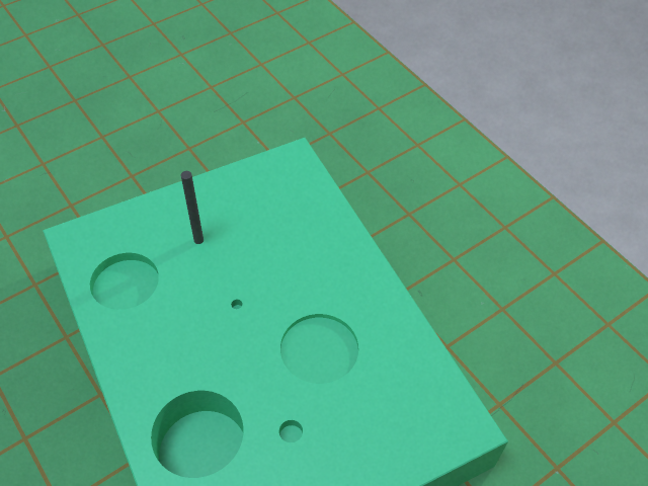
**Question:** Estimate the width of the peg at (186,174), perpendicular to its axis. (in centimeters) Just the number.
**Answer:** 0.5

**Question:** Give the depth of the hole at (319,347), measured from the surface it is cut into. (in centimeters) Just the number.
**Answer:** 0.3

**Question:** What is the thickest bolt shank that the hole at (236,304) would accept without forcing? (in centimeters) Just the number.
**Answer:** 0.5

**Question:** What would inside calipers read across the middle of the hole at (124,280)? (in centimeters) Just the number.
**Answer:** 3.1

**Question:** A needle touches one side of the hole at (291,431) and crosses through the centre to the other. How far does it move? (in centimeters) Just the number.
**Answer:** 1.0

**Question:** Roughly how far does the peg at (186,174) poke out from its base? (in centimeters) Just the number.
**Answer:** 4.7

